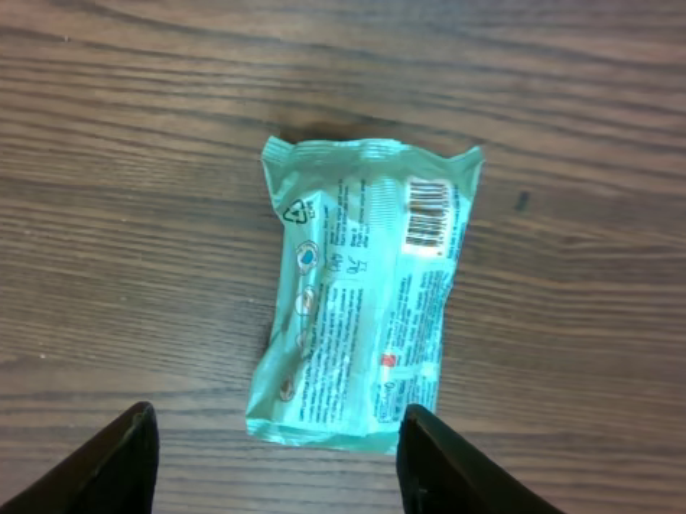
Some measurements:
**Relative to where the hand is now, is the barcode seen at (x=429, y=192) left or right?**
right

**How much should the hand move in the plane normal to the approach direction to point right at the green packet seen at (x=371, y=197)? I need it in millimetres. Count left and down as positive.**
-29, -29

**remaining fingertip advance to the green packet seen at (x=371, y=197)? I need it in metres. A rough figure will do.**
0.07

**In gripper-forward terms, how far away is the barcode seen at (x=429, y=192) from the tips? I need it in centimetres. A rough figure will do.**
6

